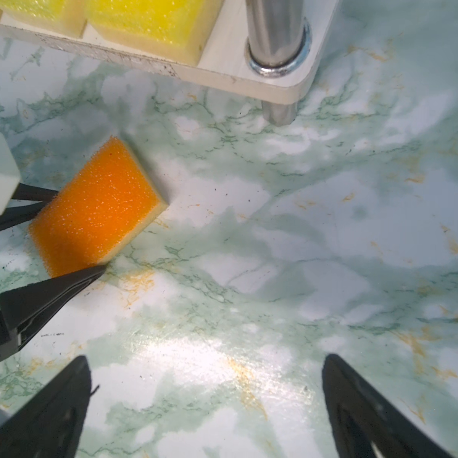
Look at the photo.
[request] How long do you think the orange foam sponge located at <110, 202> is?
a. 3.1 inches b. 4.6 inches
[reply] b
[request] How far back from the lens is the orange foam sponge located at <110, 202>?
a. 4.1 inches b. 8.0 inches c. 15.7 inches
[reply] b
